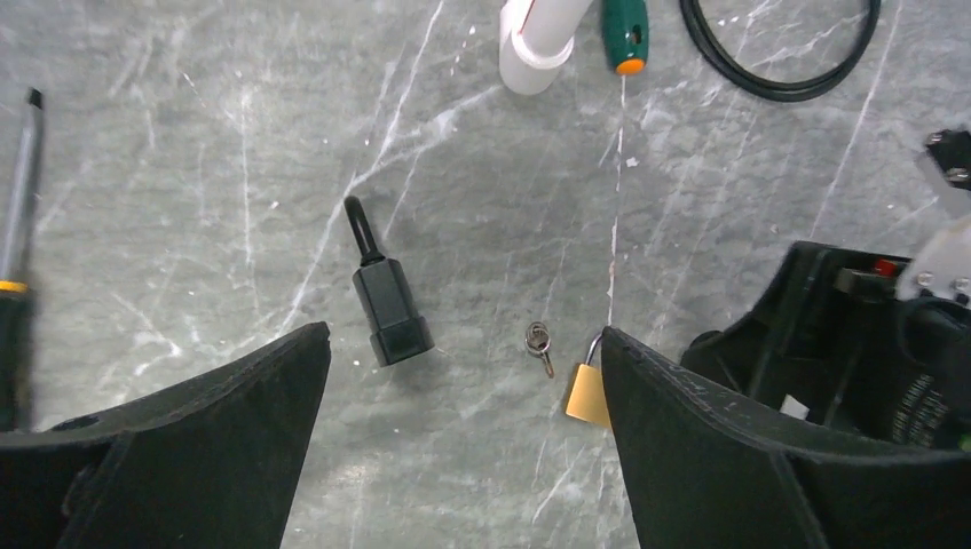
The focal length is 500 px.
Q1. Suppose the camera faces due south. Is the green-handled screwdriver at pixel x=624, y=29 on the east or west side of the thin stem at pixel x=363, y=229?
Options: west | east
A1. west

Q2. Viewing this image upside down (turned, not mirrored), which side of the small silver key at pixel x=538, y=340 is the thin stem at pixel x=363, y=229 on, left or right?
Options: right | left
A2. right

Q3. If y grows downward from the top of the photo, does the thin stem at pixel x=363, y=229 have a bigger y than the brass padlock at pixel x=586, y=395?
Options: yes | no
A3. no

